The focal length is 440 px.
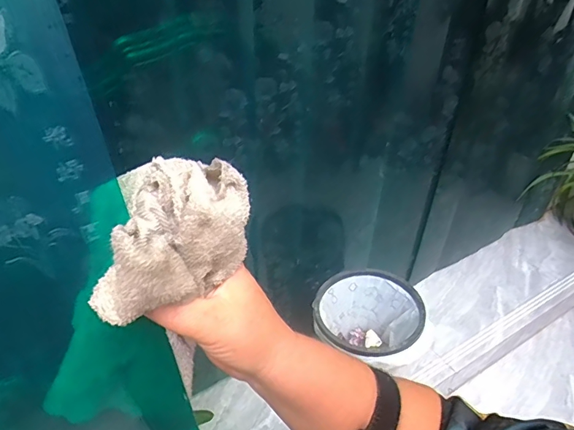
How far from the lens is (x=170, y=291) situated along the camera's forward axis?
0.231 meters

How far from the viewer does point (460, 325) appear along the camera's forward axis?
1275 mm

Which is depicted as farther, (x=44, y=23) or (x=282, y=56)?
(x=282, y=56)

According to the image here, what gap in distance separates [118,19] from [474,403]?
1313 mm

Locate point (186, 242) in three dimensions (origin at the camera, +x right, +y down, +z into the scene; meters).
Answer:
(-0.056, 0.016, 0.246)

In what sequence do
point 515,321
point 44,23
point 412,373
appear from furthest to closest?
point 515,321, point 412,373, point 44,23

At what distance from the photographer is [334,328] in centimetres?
112.9

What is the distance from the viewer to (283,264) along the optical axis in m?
1.005

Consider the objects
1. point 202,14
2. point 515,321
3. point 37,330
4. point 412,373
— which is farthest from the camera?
point 515,321

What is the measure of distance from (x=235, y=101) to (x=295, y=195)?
262mm

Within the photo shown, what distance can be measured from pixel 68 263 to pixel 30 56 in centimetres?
11.3

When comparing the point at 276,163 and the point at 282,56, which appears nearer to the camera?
the point at 282,56

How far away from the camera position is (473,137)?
3.883ft

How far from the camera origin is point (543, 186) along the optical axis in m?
1.609

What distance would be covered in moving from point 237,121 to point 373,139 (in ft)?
1.127

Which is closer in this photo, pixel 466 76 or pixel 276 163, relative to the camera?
pixel 276 163

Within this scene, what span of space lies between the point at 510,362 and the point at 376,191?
741 mm

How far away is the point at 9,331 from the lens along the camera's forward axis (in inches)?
10.36

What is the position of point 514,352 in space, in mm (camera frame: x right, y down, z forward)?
(703, 426, 1365)

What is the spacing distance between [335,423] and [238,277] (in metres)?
0.119

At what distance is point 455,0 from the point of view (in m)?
0.856

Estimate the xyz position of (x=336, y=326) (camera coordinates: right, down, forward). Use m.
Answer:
(0.128, 0.285, 1.128)

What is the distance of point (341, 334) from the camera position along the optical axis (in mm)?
1145
